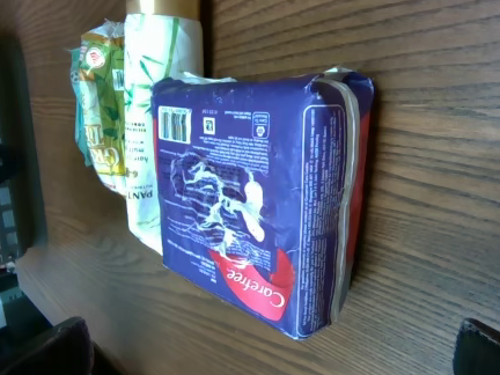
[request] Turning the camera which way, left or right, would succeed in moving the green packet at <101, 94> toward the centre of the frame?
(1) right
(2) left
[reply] 2
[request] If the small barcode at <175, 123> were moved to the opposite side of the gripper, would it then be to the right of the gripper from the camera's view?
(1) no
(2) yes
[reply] 2
